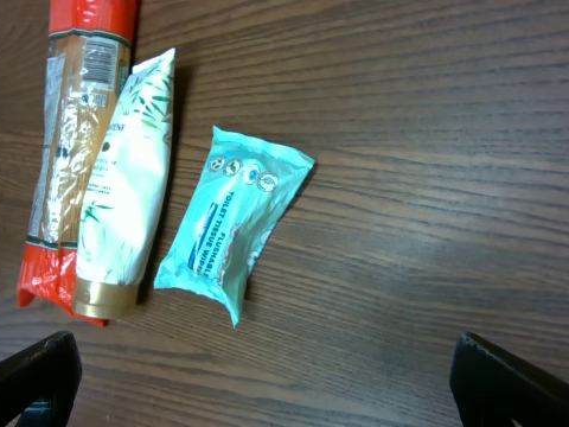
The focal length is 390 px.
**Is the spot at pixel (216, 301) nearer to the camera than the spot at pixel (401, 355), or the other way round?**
the spot at pixel (401, 355)

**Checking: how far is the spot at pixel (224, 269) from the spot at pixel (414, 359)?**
about 131 mm

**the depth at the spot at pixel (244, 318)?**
about 282 mm

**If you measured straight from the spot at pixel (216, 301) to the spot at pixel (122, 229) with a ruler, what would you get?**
about 90 mm

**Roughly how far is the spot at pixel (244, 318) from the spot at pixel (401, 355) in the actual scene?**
about 110 mm

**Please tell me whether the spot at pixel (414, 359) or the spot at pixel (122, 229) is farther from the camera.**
the spot at pixel (122, 229)

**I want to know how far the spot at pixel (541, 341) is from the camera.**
about 217 mm

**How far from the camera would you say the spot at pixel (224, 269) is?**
about 254 mm

